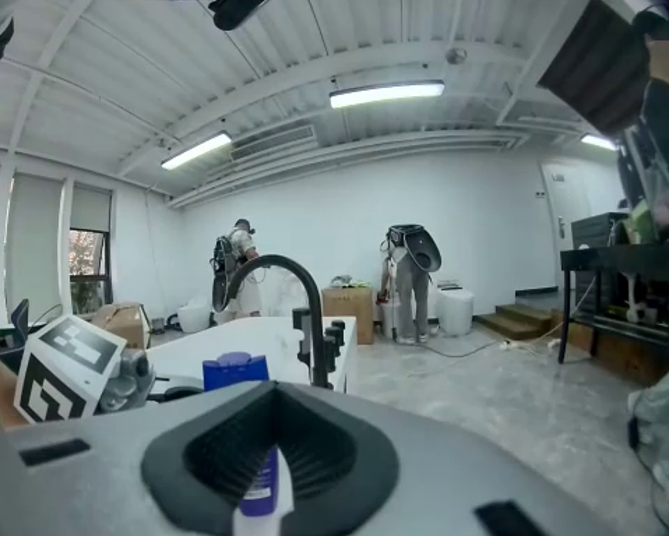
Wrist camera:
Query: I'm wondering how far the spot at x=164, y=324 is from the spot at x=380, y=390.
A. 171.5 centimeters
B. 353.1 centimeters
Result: B
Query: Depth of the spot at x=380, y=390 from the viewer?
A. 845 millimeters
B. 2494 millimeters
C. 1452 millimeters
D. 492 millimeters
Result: C
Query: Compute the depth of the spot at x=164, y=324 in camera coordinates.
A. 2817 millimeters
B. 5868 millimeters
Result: A
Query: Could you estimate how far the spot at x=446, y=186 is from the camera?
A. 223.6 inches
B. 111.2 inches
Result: B
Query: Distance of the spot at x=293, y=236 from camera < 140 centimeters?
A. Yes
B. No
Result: B
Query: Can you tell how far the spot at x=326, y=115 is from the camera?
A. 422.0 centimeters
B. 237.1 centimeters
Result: B
